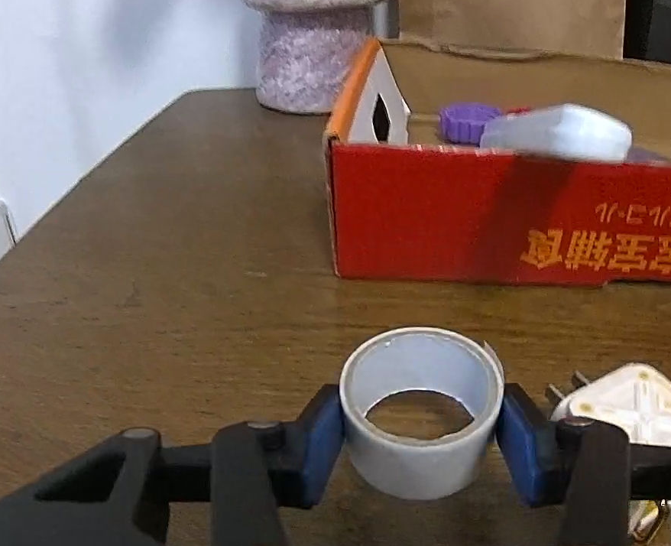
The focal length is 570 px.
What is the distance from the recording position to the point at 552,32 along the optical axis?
427 millimetres

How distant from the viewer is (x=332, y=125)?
24.2 centimetres

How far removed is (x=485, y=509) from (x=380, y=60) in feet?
1.056

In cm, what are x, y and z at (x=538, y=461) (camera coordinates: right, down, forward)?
(3.8, 3.7, 10.0)

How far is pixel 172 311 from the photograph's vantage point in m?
0.258

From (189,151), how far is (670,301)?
342 millimetres

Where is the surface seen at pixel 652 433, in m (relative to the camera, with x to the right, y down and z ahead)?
(0.091, 0.048, 0.143)

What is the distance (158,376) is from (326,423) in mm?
121

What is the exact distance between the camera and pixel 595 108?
415 mm

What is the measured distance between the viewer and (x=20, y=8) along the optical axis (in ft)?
1.861

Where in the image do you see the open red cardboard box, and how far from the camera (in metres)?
[578,228], 0.235 metres

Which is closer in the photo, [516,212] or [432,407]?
[432,407]

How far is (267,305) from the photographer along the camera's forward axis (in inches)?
10.20

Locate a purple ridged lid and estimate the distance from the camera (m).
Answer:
[465, 122], 0.391 m

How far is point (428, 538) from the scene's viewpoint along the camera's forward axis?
15.9 cm

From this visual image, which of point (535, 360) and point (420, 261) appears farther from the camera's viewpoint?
point (420, 261)

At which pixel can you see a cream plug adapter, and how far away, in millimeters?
(632, 412), 151 millimeters

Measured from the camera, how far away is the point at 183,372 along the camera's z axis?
225 mm

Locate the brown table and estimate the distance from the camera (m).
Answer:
(119, 282), 0.280 m

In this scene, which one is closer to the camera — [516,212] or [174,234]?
[516,212]

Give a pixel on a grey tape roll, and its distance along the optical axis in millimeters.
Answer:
(421, 417), 200 millimeters

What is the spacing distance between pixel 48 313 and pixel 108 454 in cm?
19.9
